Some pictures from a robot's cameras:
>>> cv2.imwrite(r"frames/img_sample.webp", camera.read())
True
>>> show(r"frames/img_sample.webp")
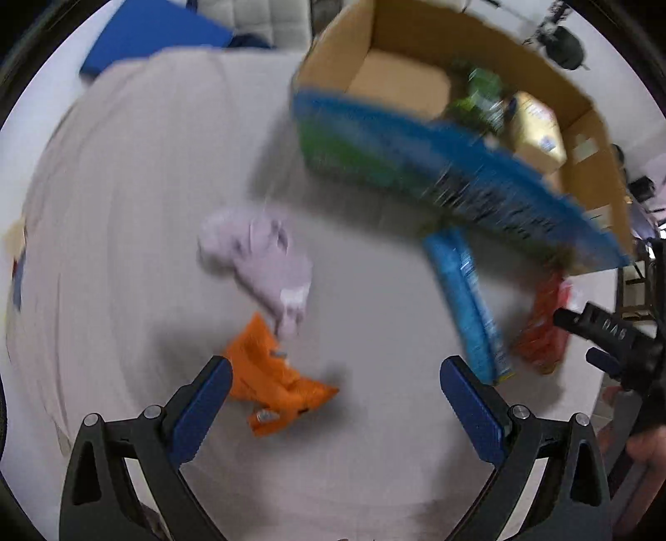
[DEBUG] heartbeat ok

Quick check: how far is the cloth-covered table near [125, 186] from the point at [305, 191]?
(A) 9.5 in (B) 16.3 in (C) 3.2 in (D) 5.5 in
A
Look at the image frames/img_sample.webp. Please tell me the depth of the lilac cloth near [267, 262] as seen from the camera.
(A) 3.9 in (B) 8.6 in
B
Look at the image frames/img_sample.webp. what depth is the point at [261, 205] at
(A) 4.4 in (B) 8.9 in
B
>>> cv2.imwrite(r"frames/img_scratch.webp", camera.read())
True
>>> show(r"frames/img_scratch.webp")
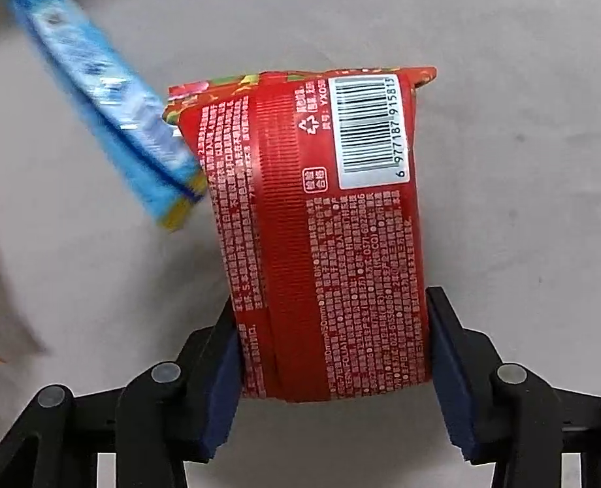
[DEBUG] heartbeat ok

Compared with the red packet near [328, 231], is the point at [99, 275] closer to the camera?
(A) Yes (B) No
B
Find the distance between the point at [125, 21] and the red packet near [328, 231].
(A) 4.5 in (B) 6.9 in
A
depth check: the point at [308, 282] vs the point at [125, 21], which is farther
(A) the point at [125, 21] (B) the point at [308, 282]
A
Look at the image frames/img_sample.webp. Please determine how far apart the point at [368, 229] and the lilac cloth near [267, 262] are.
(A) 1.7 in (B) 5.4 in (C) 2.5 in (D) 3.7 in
D
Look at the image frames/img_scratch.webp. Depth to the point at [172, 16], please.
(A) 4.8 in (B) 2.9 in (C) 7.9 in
A
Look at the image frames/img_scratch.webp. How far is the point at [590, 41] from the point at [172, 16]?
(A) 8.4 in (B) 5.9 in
B
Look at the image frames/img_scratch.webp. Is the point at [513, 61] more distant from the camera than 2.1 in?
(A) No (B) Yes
B
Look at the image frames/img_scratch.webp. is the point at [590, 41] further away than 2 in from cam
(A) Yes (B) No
A
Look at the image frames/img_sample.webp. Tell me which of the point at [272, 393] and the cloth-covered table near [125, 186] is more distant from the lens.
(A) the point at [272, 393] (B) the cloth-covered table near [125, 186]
B
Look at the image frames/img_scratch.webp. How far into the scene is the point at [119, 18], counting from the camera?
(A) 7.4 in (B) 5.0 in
B
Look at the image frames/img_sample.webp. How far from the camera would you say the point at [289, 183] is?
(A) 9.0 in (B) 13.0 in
A
